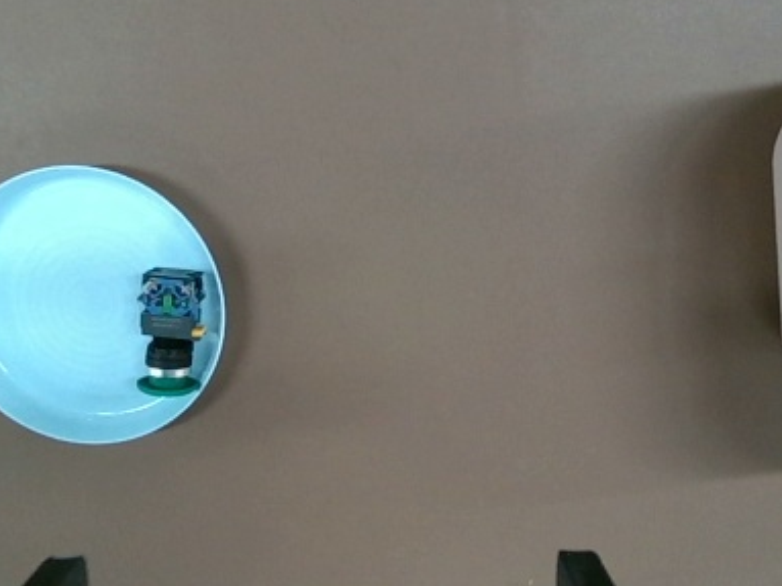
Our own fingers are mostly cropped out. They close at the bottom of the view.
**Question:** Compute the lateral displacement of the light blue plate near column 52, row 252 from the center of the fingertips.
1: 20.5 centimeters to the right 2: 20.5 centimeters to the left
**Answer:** 2

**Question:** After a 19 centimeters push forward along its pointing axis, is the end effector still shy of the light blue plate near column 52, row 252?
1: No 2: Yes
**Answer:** 2

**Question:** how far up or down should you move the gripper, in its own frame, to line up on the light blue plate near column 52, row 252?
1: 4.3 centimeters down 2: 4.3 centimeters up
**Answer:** 2

